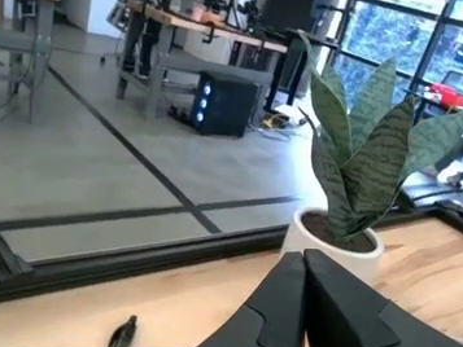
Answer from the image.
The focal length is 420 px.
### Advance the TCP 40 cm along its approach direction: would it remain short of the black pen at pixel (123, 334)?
No.

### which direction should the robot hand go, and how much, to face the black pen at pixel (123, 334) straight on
Needs 11.3 cm left and 14.6 cm down to point at the black pen at pixel (123, 334).

